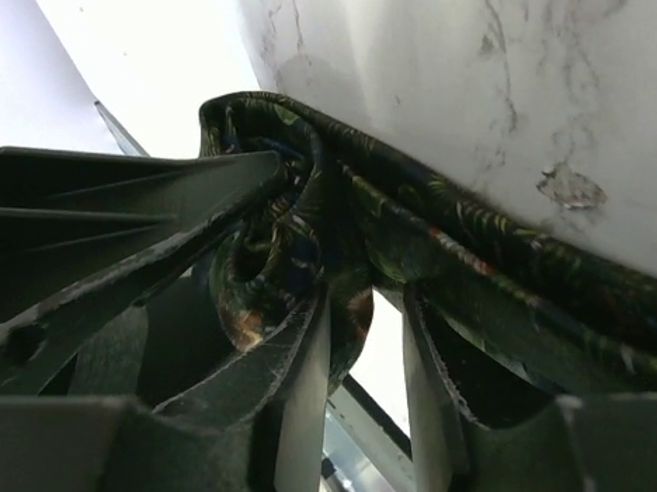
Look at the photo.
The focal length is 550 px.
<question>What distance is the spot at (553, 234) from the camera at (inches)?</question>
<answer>3.7 inches</answer>
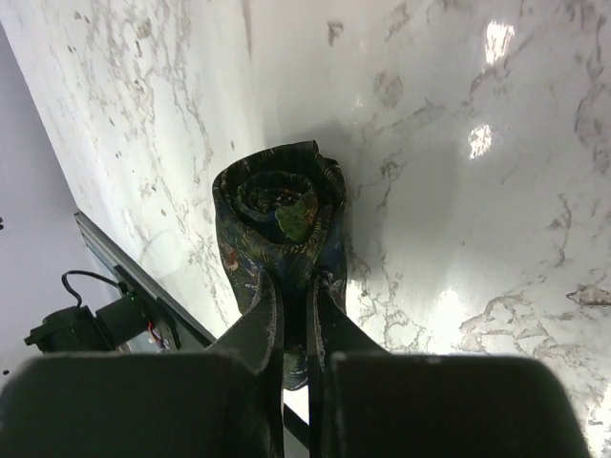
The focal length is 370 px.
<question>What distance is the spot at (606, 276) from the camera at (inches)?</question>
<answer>4.3 inches</answer>
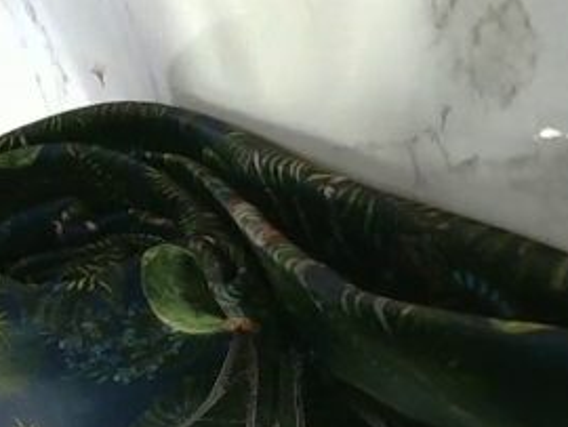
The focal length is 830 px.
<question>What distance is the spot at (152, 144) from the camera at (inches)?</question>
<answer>5.8 inches</answer>
